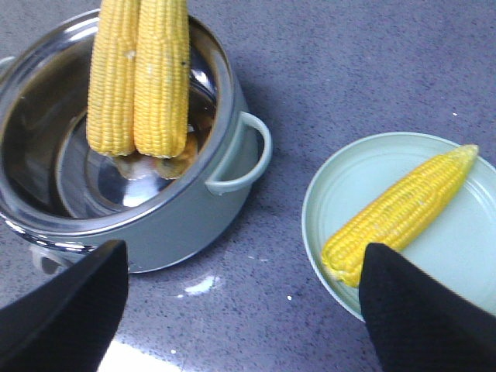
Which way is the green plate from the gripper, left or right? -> right
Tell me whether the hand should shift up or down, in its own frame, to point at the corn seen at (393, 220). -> down
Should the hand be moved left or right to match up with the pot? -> left
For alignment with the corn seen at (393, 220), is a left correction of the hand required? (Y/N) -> N
